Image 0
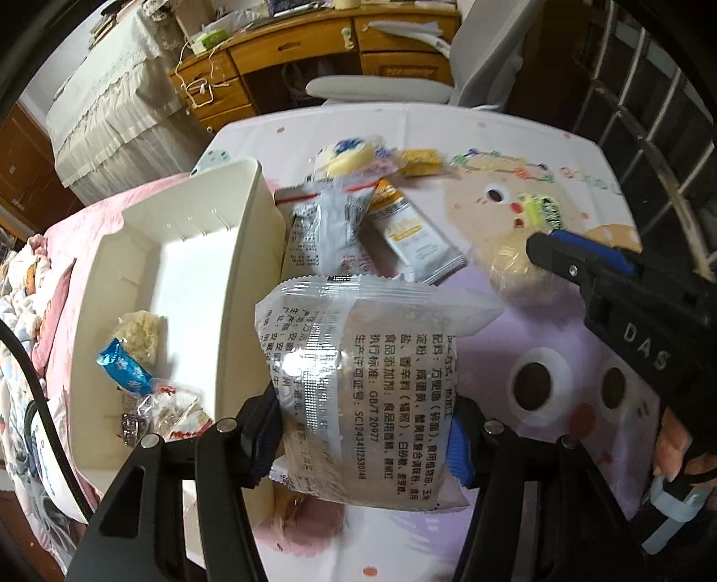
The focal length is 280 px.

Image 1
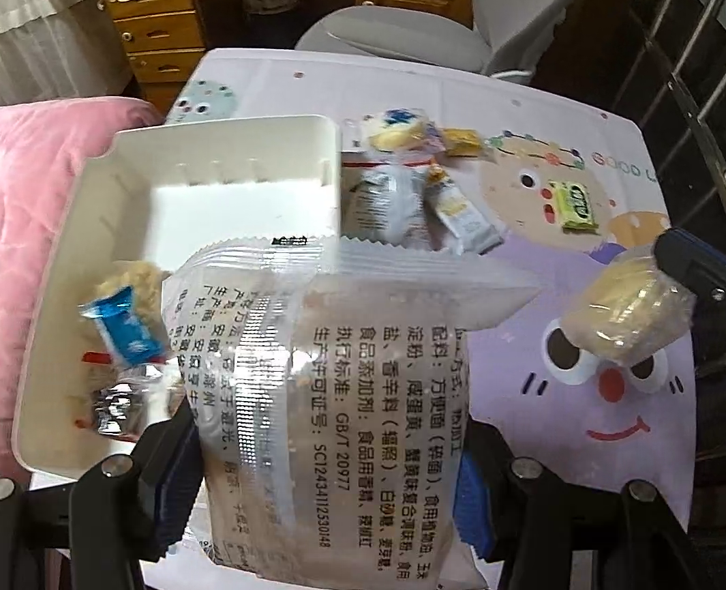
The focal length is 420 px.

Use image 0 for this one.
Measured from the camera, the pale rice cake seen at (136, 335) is 23 cm away.
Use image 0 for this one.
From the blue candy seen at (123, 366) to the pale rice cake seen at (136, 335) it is 4 cm.
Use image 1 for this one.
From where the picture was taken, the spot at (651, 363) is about 37 cm away.
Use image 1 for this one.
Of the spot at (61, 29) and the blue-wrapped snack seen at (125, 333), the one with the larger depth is the spot at (61, 29).
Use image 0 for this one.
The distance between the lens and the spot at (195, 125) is 102 cm.
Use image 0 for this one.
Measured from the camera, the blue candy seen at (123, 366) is 20 cm away.
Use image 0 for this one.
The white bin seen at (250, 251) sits 19 cm from the camera.
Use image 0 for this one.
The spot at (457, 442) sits 8 cm from the camera.
